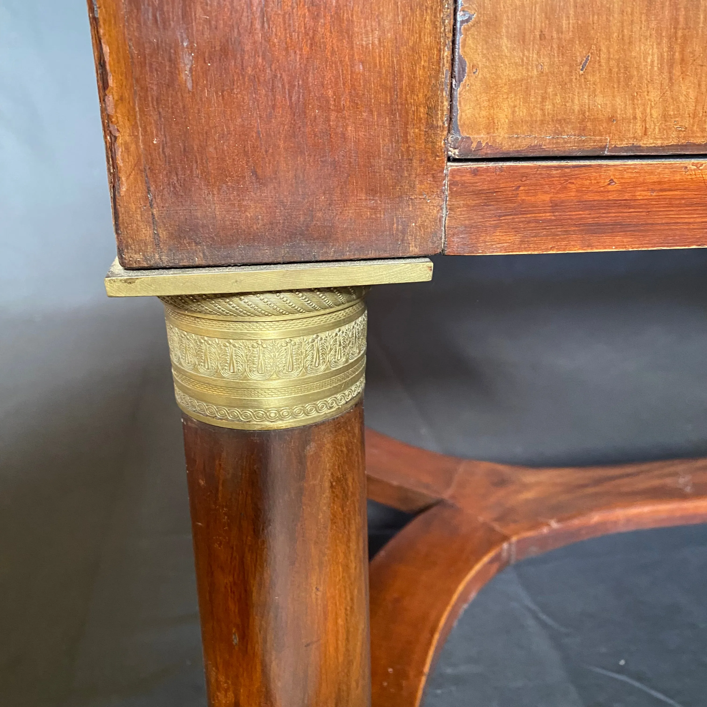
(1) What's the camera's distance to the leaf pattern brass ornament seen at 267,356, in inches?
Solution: 13.8
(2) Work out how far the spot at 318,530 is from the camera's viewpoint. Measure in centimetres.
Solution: 37.8
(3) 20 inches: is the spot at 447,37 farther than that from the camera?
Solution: nope
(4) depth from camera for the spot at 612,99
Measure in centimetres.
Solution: 31.6
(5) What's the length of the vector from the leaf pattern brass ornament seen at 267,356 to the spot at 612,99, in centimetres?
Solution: 13.0
